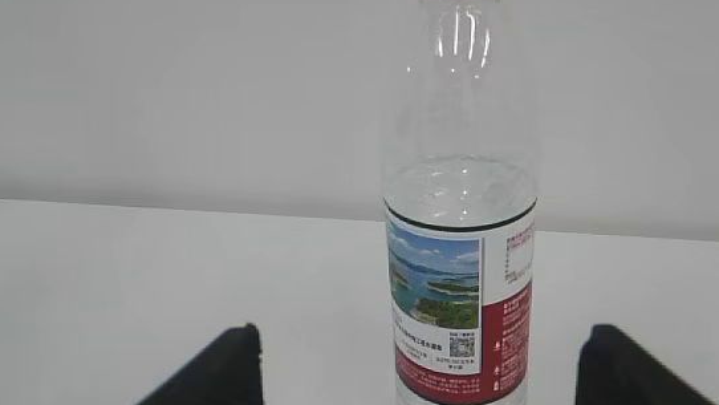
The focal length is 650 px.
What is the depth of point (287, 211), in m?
0.528
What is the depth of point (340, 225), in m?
0.496
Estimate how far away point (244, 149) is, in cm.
50.6
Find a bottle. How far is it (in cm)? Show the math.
Position in the image: (460, 138)
Edges: (382, 191), (536, 191)
Size in the image = 536 - 382 = 154 px
Real size ~ 6.0 cm
Depth = focal length * real size / size in the image = 650 * 6.0 / 154 = 25.3 cm
